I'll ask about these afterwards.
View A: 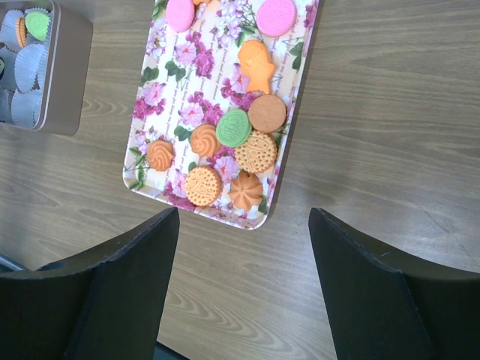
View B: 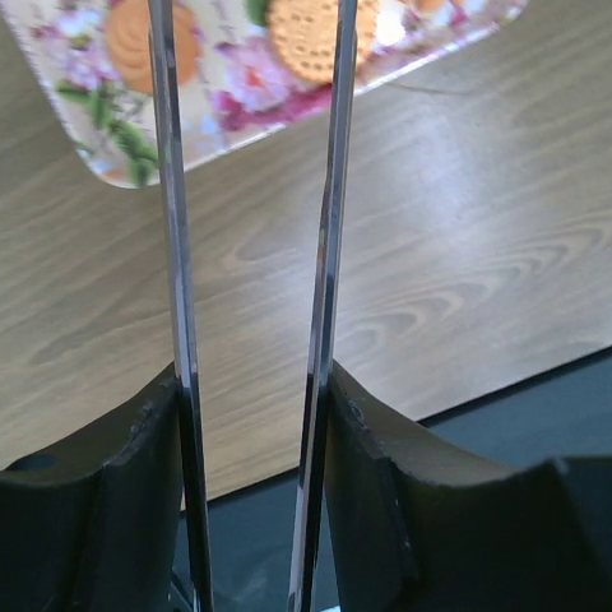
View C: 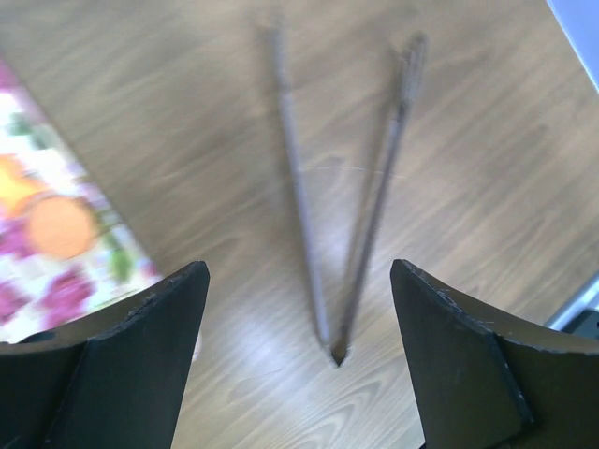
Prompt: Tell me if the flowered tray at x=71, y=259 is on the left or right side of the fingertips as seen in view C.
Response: Left

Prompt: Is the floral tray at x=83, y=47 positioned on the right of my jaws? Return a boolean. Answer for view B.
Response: False

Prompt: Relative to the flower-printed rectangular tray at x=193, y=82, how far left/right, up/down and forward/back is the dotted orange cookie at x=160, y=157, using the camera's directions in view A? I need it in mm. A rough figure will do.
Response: 43 mm to the left / 93 mm down / 6 mm forward

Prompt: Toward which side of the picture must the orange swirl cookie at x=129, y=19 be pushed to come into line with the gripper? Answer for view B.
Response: Right

